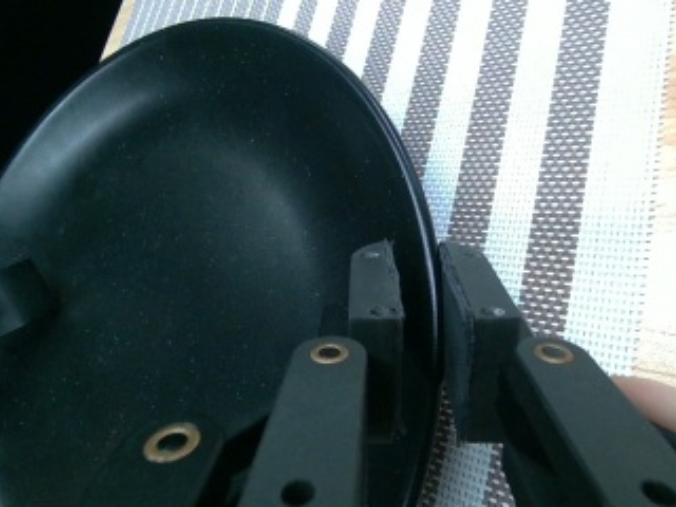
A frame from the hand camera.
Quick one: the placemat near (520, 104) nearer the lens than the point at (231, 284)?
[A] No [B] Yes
[B]
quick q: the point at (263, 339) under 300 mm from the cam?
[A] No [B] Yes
[B]
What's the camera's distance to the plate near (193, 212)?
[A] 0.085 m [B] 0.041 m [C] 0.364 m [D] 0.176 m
[D]
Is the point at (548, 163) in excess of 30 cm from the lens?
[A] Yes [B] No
[B]
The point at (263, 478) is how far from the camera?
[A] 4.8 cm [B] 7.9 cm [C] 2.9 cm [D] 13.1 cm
[A]
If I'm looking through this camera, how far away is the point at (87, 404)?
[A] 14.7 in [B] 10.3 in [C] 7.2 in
[C]
